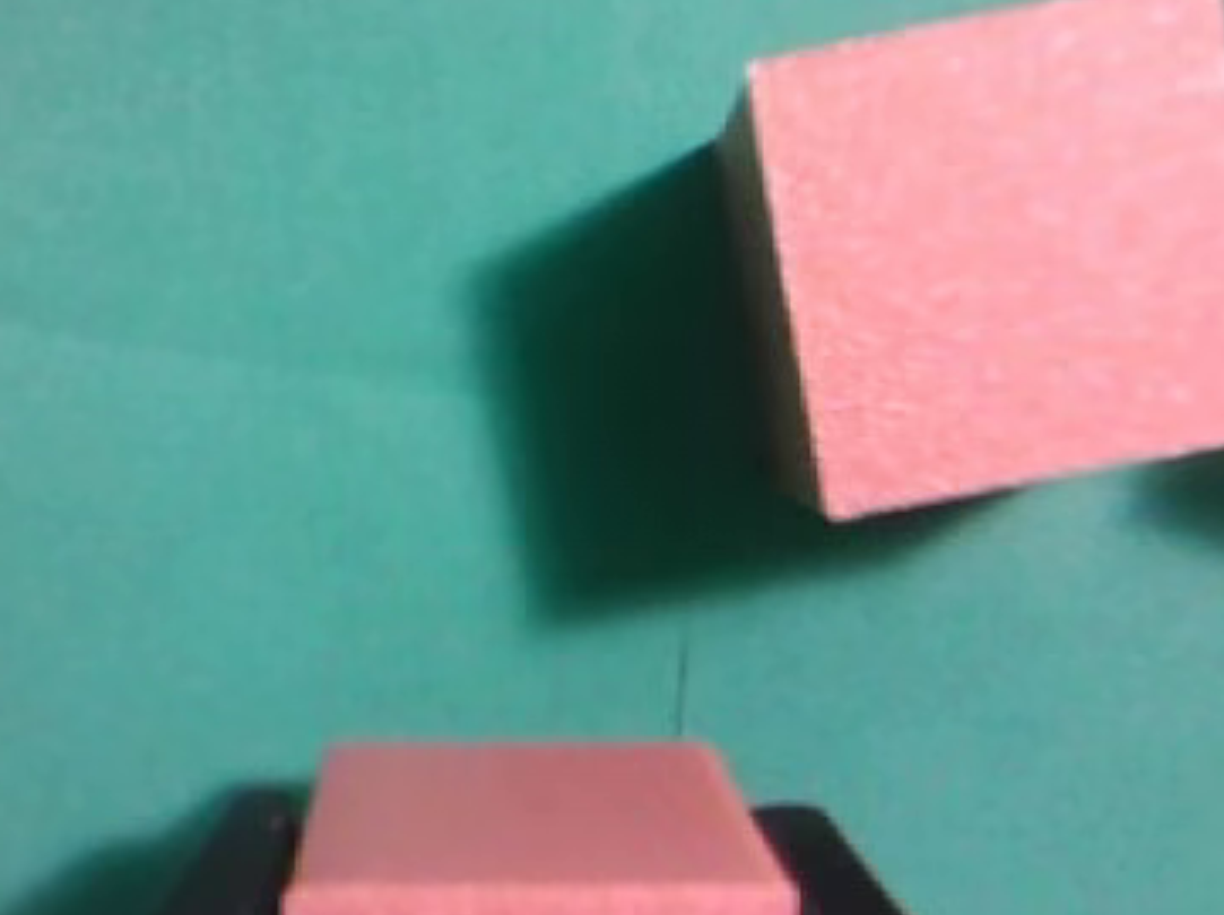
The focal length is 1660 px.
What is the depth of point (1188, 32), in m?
0.108
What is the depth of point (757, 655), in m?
0.140
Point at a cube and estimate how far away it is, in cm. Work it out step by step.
Position in the image: (995, 211)
Edges: (962, 22), (1048, 475)
Span in the image = sqrt((1048 - 962)^2 + (475 - 22)^2) = 461 px
Actual span ≈ 3.0 cm
Depth = focal length * actual span / span in the image = 1660 * 3.0 / 461 = 10.8 cm
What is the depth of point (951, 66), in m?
0.109
